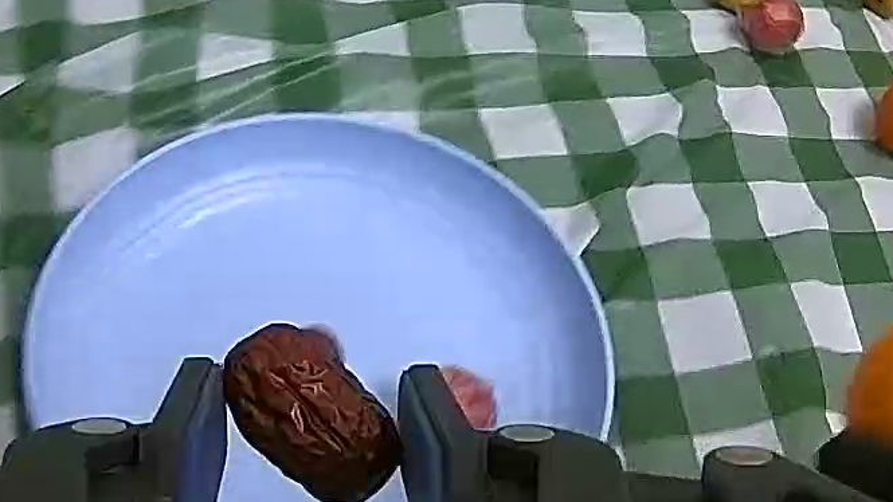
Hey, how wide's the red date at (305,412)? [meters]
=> 0.019 meters
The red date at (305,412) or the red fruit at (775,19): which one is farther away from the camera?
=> That would be the red fruit.
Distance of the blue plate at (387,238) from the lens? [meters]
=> It's roughly 0.380 meters from the lens.
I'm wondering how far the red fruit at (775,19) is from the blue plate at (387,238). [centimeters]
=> 23.7 centimeters
